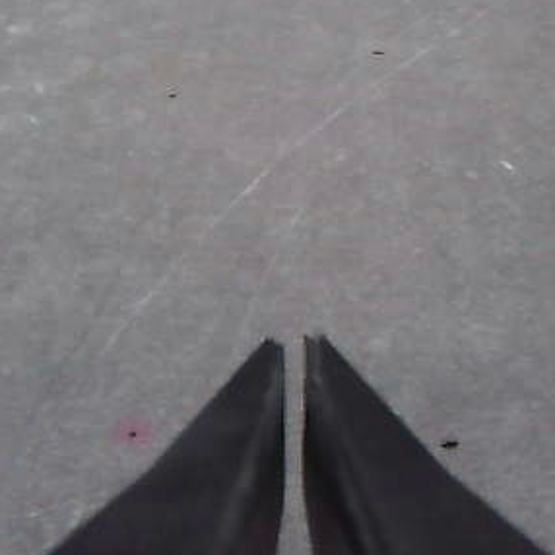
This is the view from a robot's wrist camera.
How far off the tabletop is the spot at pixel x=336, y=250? 0.0 centimetres
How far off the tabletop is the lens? 20.5 centimetres
